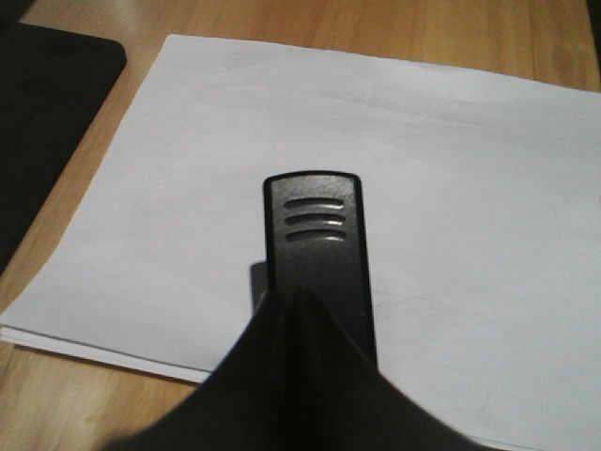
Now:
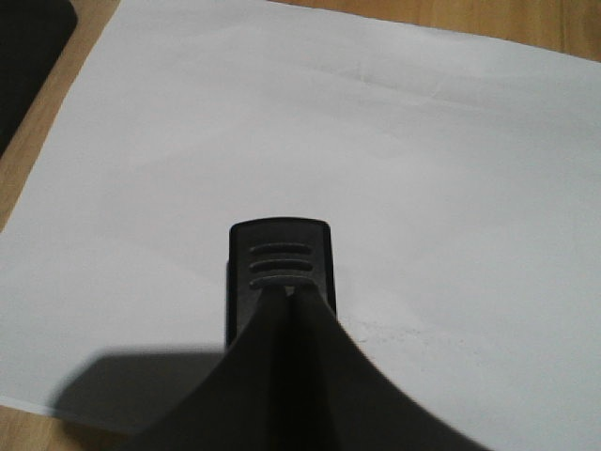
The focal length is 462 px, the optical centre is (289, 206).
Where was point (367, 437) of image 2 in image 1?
on the gripper
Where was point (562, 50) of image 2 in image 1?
[535, 78]
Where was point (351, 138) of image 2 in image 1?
[360, 148]
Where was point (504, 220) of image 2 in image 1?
[494, 209]
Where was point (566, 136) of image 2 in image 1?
[542, 143]
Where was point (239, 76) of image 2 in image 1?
[264, 102]
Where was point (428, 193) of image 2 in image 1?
[427, 189]
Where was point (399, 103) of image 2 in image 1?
[399, 120]
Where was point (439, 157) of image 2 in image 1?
[435, 161]
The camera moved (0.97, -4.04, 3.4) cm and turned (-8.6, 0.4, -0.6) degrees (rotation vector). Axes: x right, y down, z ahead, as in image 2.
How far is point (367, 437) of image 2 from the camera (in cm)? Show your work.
Match in image 1: it moves with the camera, so can't triangulate
Estimated depth ≈ 5.9 cm
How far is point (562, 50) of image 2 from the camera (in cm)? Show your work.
Match in image 1: (535, 78)
Lens distortion: small
Without the rotation = (535, 78) rotated by (8.6, -0.4, 0.6) degrees = (546, 3)
Disparity in y = 3 - 50 = -47 px
Pixels from centre = 3 - 206 = -203 px
Depth = (focal length × move down - pixels from centre × move ahead) / disparity = (462 × (-4.04) - (-203) × 3.4) / (-47) = (-1866.48 - (-690.2)) / (-47) = -1176.28 / (-47) = 25.0 cm
